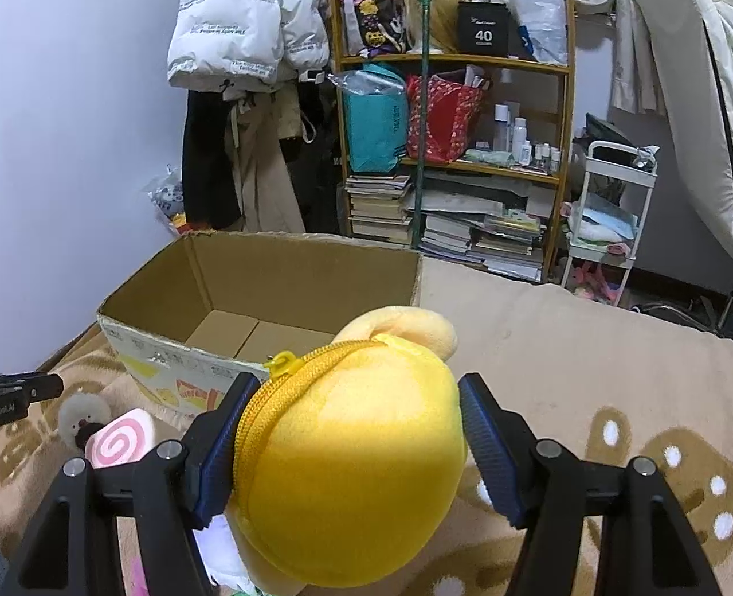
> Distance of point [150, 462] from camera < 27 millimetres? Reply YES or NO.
NO
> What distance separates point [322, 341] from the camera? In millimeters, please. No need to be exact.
357 millimetres
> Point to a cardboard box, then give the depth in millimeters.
[267, 308], 366 millimetres
